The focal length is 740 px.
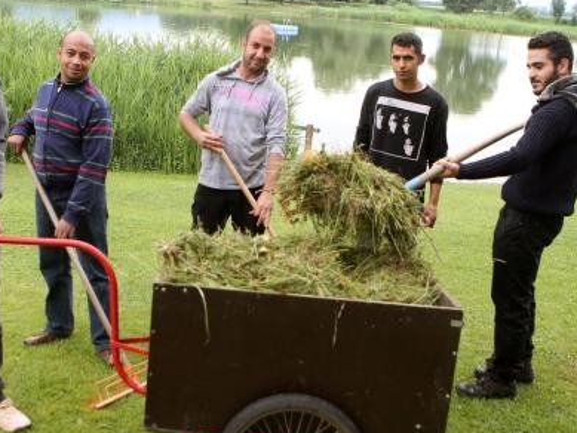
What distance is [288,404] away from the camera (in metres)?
2.77

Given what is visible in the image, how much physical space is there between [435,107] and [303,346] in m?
2.09

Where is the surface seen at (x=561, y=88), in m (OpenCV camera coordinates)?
(1.33, -0.63, 3.72)

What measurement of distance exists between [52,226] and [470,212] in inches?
256

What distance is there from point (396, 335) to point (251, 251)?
682mm

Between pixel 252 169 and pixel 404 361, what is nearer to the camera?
pixel 404 361

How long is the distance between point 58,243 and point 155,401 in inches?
30.1

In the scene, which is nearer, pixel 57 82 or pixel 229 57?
pixel 57 82

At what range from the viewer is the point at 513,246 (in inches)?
156

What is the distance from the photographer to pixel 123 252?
627 centimetres

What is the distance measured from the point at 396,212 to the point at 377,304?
0.65 m

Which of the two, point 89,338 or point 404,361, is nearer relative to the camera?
point 404,361

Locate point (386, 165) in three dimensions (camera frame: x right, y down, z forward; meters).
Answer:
(0.58, -0.31, 4.46)

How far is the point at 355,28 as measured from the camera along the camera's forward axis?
48585mm

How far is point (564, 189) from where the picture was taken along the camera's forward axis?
12.6ft

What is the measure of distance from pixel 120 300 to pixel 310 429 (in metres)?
2.61

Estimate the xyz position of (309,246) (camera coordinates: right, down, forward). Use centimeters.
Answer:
(9, 13, 328)

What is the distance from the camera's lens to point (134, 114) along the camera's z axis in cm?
1090

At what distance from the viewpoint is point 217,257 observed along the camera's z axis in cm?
294

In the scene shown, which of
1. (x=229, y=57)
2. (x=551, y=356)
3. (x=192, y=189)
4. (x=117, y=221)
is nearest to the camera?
(x=551, y=356)

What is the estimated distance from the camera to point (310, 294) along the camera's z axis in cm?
276

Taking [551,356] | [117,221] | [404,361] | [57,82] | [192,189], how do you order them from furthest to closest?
[192,189] > [117,221] > [551,356] > [57,82] > [404,361]

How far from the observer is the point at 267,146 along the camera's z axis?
169 inches
